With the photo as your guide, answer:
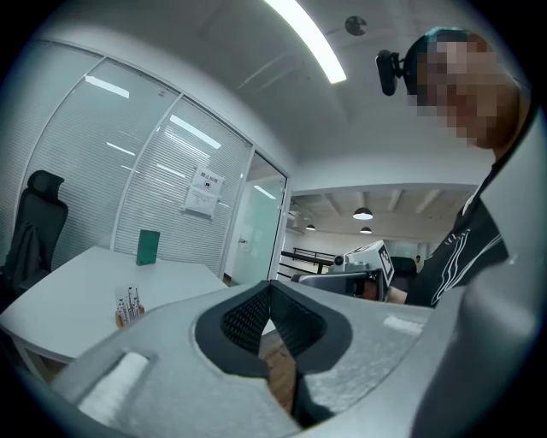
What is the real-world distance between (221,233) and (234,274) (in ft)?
2.012

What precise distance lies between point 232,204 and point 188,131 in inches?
38.01

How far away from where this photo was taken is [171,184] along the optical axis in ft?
3.306

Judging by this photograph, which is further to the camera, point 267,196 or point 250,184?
point 267,196

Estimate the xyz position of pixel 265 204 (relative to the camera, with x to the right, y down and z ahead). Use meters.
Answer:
(-0.104, -0.203, 2.057)

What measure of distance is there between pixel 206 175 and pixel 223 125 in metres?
0.735

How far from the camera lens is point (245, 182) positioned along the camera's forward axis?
165.0 cm

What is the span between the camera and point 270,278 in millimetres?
2094

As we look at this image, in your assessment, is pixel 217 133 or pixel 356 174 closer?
pixel 217 133

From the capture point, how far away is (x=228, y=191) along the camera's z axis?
1486 mm

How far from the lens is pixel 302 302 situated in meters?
0.073

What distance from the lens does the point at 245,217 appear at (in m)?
1.756

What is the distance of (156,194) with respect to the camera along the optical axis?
3.005 feet

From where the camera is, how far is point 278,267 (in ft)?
7.253

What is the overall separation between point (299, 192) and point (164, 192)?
2.085 meters

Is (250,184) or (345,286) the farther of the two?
(250,184)

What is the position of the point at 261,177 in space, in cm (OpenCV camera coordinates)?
(-15.6, -63.3, 198.6)
